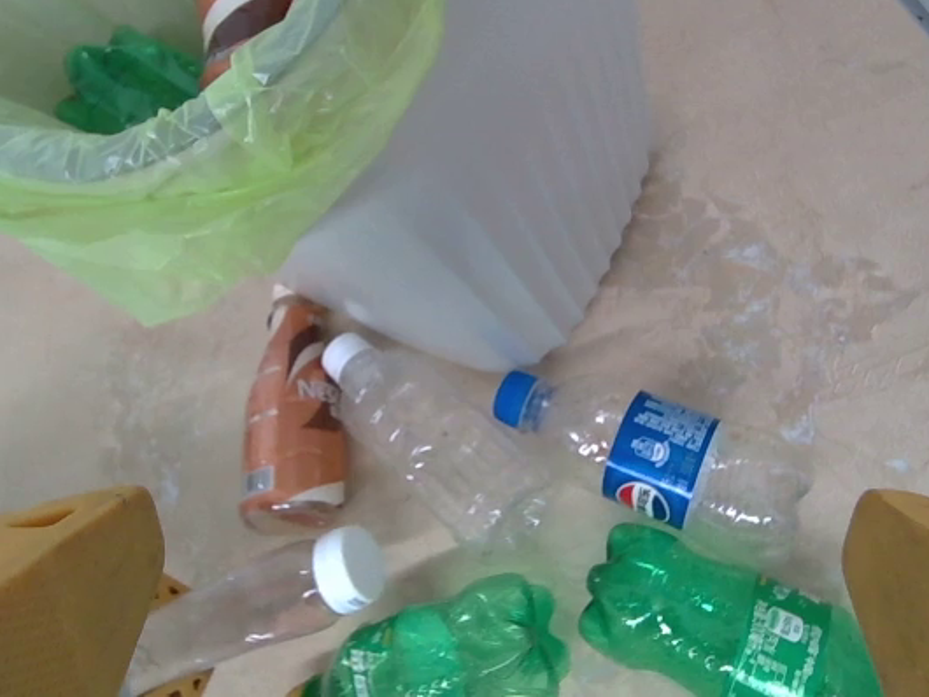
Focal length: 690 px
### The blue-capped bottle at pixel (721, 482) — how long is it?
0.152m.

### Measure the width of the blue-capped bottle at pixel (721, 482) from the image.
0.053m.

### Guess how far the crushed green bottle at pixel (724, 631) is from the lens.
0.286m.

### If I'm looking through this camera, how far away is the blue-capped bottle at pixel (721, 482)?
0.312m.

